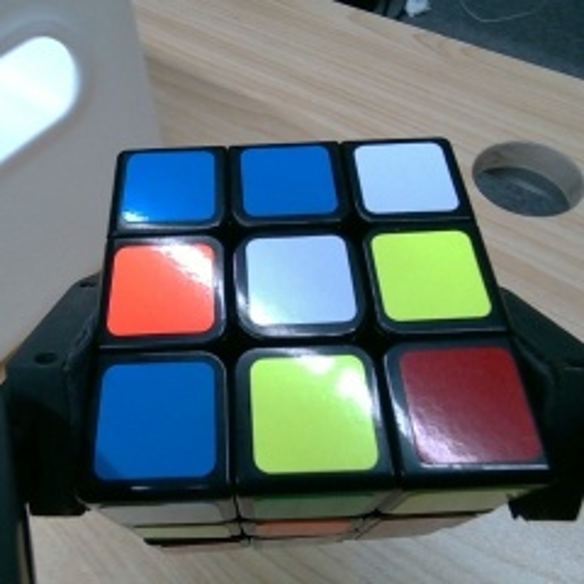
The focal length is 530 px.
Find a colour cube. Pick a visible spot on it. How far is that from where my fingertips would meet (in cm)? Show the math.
Where the fingertips would meet: at (284, 322), depth ≈ 11.2 cm
Colour cube: at (312, 417), depth ≈ 6.9 cm
Ahead = object depth - fingertip depth = 6.9 - 11.2 = -4.3 cm
Right of the fingertips ≈ 0.0 cm
Down from the fingertips ≈ 1.0 cm
Total distance = √(ahead² + right² + down²) = √((-4.3)² + 0.0² + 1.0²) = 4.4 cm
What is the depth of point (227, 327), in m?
0.077
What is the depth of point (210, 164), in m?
0.093
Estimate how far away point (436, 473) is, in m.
0.065
